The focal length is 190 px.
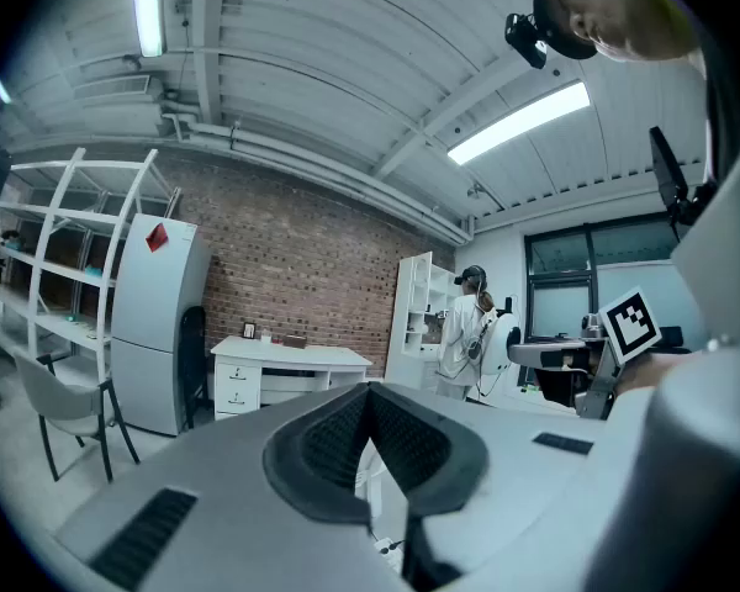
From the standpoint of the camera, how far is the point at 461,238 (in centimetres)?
264.3

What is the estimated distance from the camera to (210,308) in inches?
53.51

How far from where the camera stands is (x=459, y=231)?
2.437m

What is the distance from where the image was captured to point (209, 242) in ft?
4.414

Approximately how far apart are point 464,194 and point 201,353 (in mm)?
3388

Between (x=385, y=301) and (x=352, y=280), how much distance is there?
51.3 centimetres

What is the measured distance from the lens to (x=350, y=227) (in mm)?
2078

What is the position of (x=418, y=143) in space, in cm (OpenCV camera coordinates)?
(44.9, -137.6, 137.7)

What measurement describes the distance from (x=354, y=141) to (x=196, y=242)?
5.785ft

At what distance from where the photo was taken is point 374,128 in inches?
56.99

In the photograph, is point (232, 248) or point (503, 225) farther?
point (503, 225)

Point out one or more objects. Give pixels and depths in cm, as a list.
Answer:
- desk (290, 350): 143.2 cm

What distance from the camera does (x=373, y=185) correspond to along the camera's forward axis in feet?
5.825

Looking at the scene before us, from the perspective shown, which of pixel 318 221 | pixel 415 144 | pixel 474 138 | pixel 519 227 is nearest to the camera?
pixel 474 138

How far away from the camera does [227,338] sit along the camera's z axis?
1.319 meters

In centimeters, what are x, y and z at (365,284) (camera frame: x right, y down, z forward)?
(-5.0, -13.8, 216.5)

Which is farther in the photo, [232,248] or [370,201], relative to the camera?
[370,201]

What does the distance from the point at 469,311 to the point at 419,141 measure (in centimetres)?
151.3
